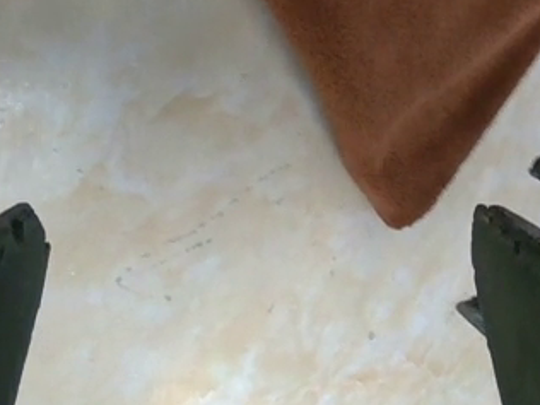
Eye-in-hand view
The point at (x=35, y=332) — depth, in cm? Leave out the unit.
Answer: 20.0
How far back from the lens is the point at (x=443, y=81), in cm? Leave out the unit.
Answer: 25.9
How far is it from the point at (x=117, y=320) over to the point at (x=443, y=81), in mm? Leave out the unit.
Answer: 137
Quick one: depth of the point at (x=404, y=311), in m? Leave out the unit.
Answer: 0.329
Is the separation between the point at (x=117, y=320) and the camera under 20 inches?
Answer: yes
